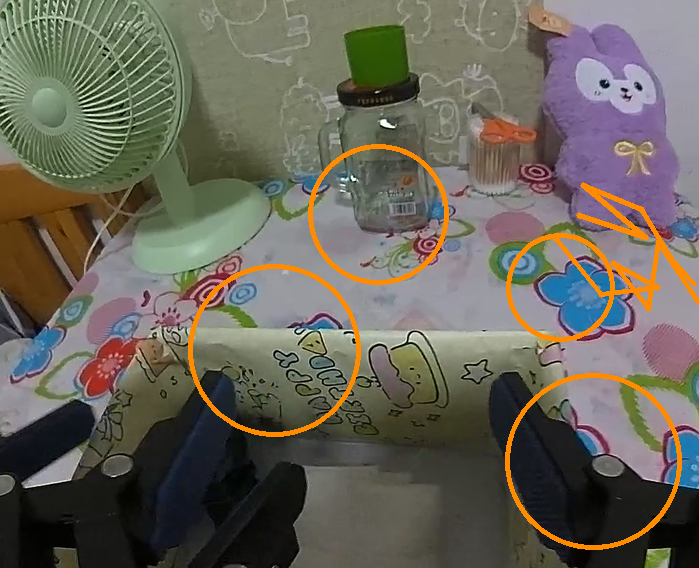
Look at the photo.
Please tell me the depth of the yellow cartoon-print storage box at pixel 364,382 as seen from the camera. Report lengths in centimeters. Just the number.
19.6

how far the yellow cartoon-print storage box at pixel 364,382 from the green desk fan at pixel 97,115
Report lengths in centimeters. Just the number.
27.7

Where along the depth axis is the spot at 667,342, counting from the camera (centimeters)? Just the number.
25.3

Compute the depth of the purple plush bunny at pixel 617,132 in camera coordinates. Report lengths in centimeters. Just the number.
32.3

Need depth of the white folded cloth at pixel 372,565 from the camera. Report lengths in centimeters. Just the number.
18.4

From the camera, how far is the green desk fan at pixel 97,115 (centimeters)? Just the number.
27.4

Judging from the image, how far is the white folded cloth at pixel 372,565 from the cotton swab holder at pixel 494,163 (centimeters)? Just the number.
37.7

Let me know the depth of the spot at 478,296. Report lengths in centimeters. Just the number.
32.8

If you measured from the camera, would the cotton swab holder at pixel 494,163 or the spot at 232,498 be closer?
spot at 232,498

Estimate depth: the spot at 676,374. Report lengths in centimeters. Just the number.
23.1

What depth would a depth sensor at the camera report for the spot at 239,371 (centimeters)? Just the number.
20.9

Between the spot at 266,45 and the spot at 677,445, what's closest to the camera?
spot at 677,445

